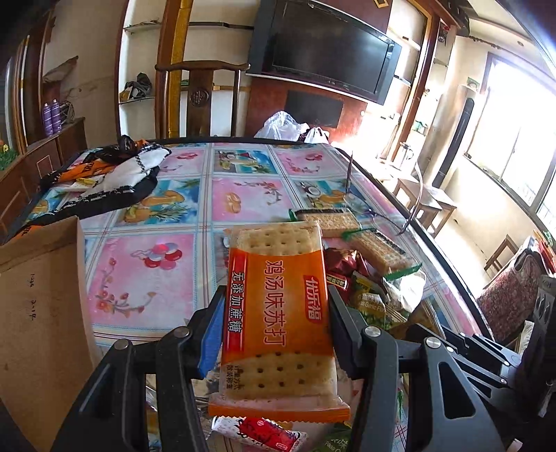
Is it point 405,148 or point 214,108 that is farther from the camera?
point 405,148

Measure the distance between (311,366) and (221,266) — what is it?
16.5cm

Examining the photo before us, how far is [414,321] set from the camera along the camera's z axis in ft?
0.564

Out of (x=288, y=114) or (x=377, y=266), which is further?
(x=288, y=114)

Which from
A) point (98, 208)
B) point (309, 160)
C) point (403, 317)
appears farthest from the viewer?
point (309, 160)

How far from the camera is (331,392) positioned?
73mm

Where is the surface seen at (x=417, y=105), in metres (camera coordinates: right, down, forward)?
(1.496, -1.369, 1.598)

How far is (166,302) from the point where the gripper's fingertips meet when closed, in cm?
12.3

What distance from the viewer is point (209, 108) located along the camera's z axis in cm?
85.8

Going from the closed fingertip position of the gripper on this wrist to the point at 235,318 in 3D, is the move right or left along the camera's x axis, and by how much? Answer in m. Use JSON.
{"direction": "left", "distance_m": 0.020}

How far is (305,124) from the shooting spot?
1.329m

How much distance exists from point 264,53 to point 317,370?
4.952 ft

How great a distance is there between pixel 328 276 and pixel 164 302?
0.559 feet

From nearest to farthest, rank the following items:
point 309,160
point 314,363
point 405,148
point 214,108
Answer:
point 314,363 < point 309,160 < point 214,108 < point 405,148

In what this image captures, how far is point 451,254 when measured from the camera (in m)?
1.644

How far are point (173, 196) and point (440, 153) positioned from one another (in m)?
2.916

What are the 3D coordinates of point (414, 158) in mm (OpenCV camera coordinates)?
(1545, -859, 1940)

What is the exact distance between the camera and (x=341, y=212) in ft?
1.038

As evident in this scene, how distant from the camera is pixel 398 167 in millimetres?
1963

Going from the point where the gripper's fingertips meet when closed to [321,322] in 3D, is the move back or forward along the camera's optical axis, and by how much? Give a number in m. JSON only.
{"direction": "back", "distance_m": 0.034}

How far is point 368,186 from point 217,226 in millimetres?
321

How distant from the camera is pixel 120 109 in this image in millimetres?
880

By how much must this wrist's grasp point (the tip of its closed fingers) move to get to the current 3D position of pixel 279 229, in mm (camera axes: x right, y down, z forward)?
(2, -37, 1)

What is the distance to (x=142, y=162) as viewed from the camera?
310 mm

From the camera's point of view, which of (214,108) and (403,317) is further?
(214,108)

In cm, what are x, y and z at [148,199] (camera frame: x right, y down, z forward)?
(-20.4, -5.6, 29.2)

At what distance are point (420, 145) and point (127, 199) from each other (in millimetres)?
2686
